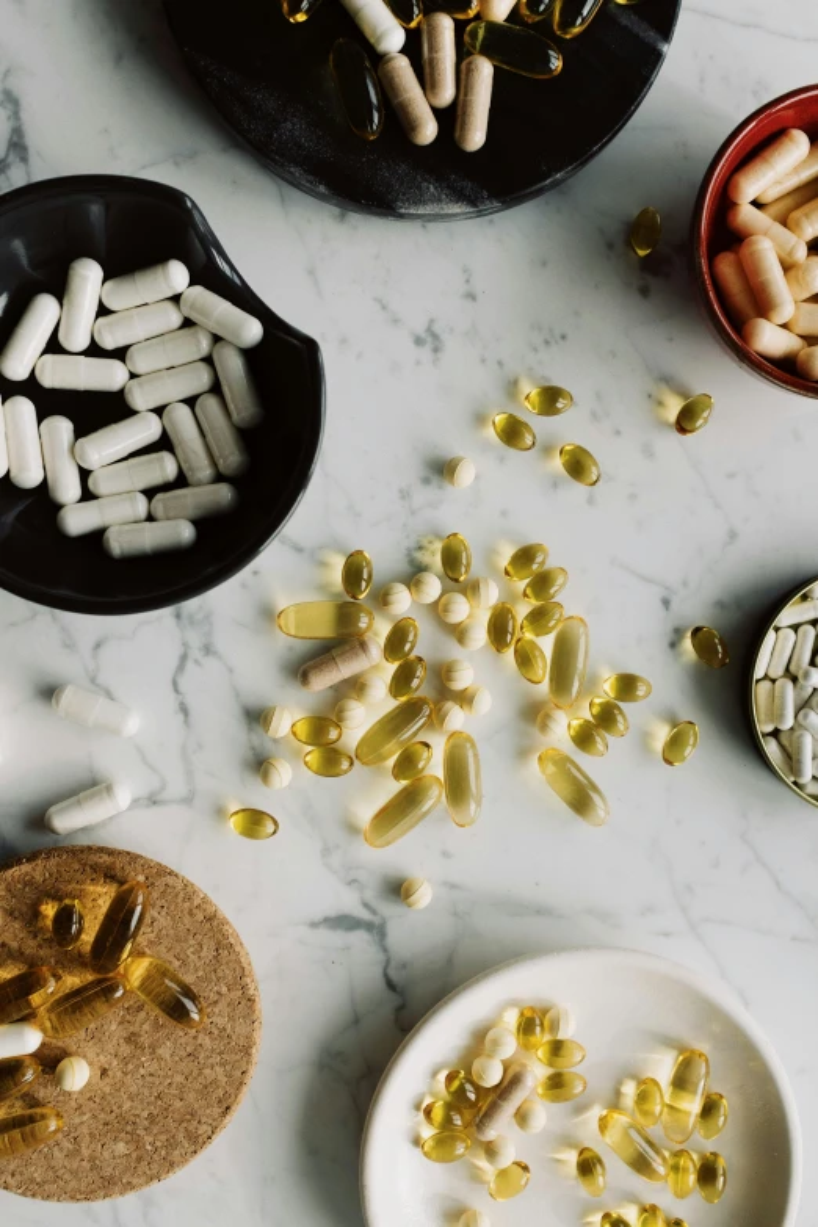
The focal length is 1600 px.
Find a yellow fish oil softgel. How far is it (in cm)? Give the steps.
Position in the image: (463, 779)
Endpoints: (459, 732), (466, 825)
Apparent size = sqrt((466 - 459)^2 + (825 - 732)^2) = 93 px
Real size ≈ 2.2 cm
Distance = focal length * real size / apparent size = 1600 * 2.2 / 93 = 37.8 cm
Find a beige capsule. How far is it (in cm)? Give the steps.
Position in the image: (474, 102)
Endpoints: (469, 152), (478, 55)
Apparent size = sqrt((478 - 469)^2 + (152 - 55)^2) = 97 px
Real size ≈ 2.2 cm
Distance = focal length * real size / apparent size = 1600 * 2.2 / 97 = 36.3 cm
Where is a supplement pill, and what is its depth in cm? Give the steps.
Position in the image: (80, 304)
Endpoints: (71, 353), (86, 256)
Apparent size = sqrt((86 - 71)^2 + (353 - 256)^2) = 98 px
Real size ≈ 2.2 cm
Distance = focal length * real size / apparent size = 1600 * 2.2 / 98 = 35.9 cm
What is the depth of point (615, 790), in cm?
39.4
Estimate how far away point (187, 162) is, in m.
0.377
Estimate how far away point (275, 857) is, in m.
0.386
